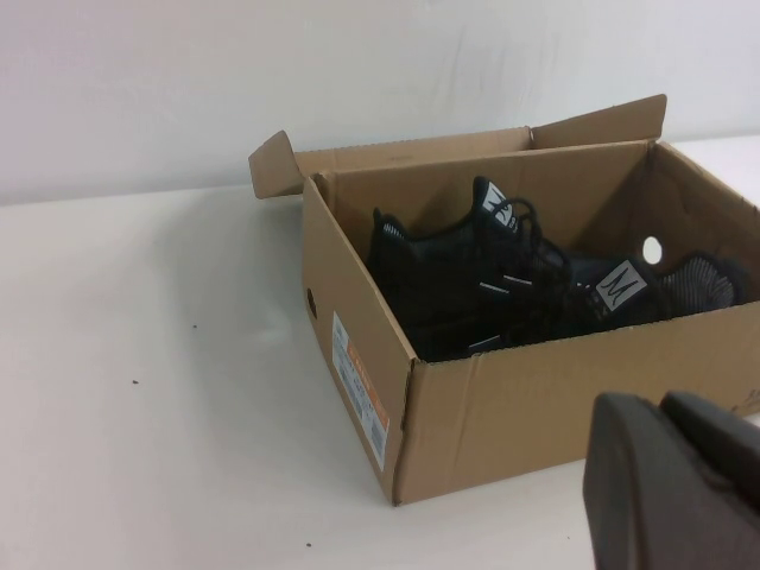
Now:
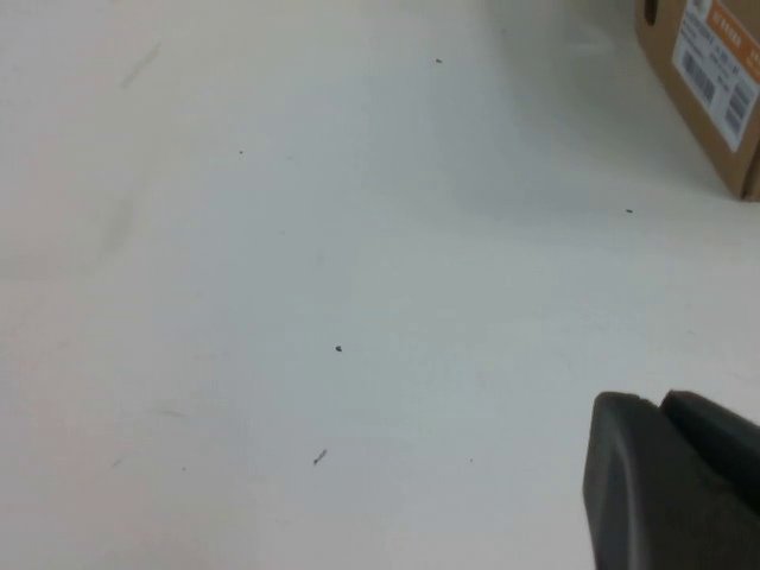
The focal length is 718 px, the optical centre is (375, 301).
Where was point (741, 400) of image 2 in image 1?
out of view
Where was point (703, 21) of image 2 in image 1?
[345, 350]
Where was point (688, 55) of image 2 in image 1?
[341, 368]
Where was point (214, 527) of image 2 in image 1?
out of view
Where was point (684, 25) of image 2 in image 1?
[334, 341]
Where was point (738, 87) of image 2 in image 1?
[374, 422]
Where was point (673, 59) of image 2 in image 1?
[334, 364]
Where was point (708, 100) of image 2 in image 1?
[360, 416]
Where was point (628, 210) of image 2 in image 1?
[308, 544]
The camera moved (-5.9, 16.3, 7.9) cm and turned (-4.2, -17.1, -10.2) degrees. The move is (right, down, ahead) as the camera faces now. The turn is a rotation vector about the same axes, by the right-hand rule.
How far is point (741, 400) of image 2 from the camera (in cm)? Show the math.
Match in image 1: out of view, so can't triangulate
Estimated depth ≈ 27.5 cm
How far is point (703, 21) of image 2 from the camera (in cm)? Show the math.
Match in image 1: (345, 350)
Lens distortion: small
With the camera's turn undone = (345, 350) rotated by (4.2, 17.1, 10.2) degrees = (558, 311)
Parallax in y = 311 - 21 = 290 px
Pixels from centre = 311 - 301 = 10 px
Depth = (focal length · move down - pixels from centre · move ahead) / parallax = (718 · 16.3 - 10 · 7.9) / 290 = (11703.4 - 79) / 290 = 11624.4 / 290 = 40.1 cm
